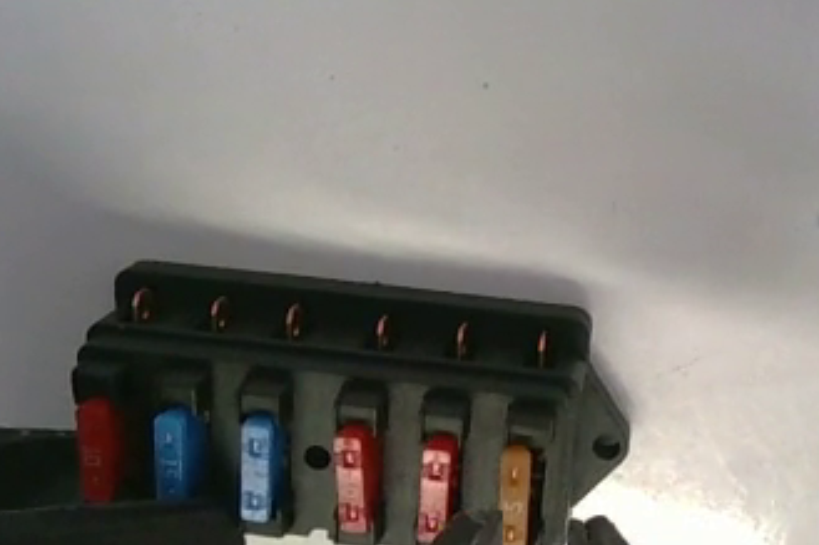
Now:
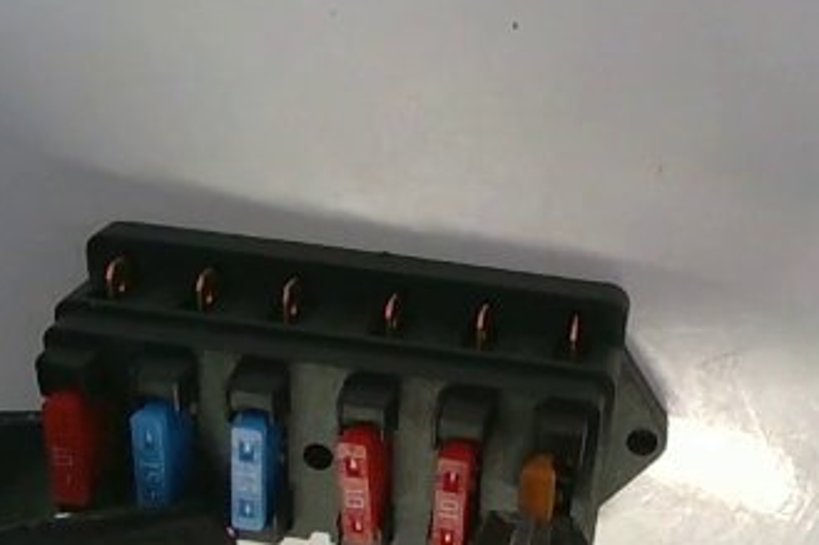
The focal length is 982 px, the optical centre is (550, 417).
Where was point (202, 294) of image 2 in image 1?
[216, 318]
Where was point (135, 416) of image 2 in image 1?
[158, 419]
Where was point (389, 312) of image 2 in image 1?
[380, 330]
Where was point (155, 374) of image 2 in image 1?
[176, 382]
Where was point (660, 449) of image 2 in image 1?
[623, 454]
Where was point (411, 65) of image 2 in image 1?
[399, 120]
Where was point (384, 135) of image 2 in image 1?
[375, 180]
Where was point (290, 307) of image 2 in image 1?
[293, 328]
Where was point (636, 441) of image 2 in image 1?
[601, 446]
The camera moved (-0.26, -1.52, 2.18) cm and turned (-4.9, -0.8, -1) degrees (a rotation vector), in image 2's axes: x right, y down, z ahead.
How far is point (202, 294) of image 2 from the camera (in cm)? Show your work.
Match in image 1: (216, 318)
Lens distortion: small
Without the rotation = (216, 318) rotated by (4.9, 0.8, 1) degrees = (230, 227)
Shift in y = 227 - 294 = -67 px
Pixels from centre = 227 - 417 = -190 px
Depth = (focal length * move down - pixels from centre * move ahead) / shift = (982 * (-1.52) - (-190) * 2.18) / (-67) = (-1492.64 - (-414.2)) / (-67) = -1078.44 / (-67) = 16.1 cm
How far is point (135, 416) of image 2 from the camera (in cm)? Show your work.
Match in image 1: (158, 419)
Lens distortion: small
Without the rotation = (158, 419) rotated by (4.9, 0.8, 1) degrees = (173, 328)
Shift in y = 328 - 416 = -88 px
Pixels from centre = 328 - 417 = -89 px
Depth = (focal length * move down - pixels from centre * move ahead) / shift = (982 * (-1.52) - (-89) * 2.18) / (-88) = (-1492.64 - (-194.02)) / (-88) = -1298.62 / (-88) = 14.8 cm
